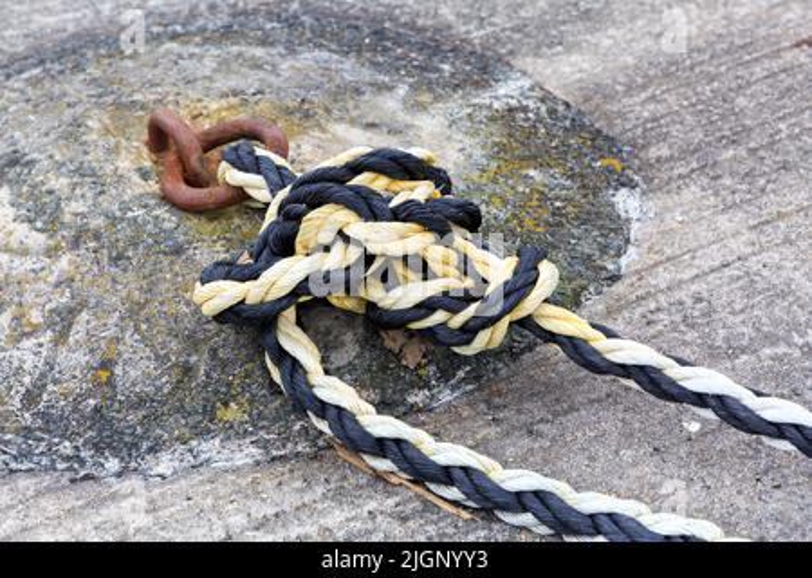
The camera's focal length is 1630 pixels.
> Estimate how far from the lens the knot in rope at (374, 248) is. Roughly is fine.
43 in
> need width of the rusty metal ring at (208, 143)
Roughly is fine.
3 in
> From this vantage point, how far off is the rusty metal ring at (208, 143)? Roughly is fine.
50 in
